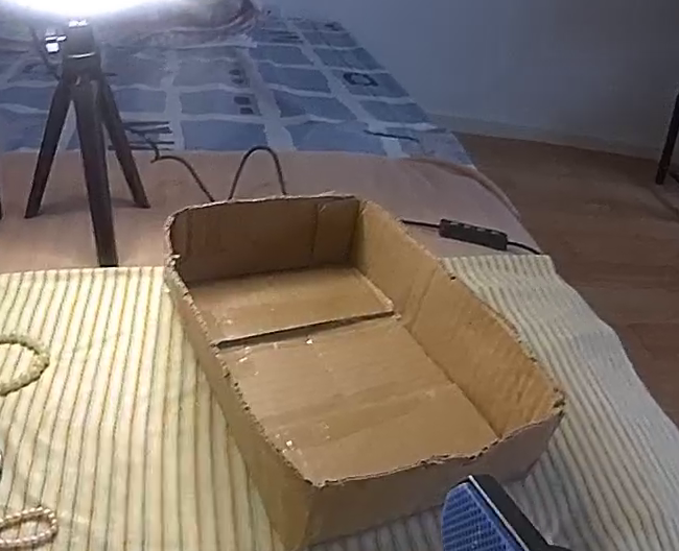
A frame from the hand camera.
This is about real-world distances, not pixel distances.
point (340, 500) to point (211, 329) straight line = 193 millimeters.
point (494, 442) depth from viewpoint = 304 millimeters.
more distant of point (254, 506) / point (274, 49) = Point (274, 49).
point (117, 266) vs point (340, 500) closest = Point (340, 500).
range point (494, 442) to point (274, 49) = 1142 millimeters.
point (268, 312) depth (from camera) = 462 millimeters.
